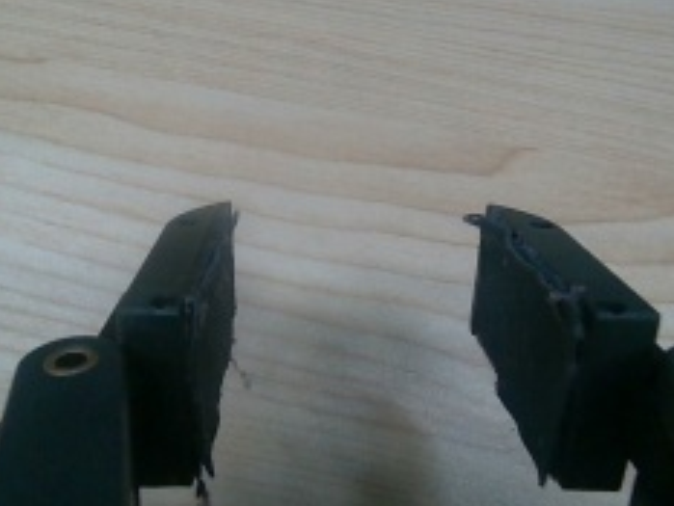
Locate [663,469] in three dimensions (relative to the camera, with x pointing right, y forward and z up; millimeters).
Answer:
(35, 71, -23)

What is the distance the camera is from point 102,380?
0.211 ft

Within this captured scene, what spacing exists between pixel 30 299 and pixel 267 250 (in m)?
0.053

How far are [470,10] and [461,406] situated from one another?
141 millimetres

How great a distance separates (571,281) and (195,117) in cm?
11.9

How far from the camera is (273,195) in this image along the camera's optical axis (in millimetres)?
156

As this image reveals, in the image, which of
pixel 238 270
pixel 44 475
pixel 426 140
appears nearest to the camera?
pixel 44 475

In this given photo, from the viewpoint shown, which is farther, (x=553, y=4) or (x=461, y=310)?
(x=553, y=4)

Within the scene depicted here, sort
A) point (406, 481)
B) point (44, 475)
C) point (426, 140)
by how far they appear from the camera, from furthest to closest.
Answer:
point (426, 140) → point (406, 481) → point (44, 475)

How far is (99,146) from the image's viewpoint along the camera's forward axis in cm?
15.8

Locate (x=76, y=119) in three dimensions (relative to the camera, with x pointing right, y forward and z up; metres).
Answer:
(-0.069, 0.162, 0.036)

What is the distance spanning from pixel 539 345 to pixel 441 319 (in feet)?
0.199

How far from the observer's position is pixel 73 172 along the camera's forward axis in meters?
0.152

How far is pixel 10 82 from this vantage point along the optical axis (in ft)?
0.546

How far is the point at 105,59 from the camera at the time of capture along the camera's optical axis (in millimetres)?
176

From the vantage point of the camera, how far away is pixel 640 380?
0.075 metres

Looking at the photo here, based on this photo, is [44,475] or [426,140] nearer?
[44,475]

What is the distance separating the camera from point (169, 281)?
7.6 centimetres

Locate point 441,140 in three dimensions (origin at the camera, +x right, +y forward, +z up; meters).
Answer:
(0.028, 0.175, 0.031)

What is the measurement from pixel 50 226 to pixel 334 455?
0.270 feet

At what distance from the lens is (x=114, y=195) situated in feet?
0.490

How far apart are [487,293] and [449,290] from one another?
1.98 inches

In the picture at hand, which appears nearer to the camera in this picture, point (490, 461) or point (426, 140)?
point (490, 461)
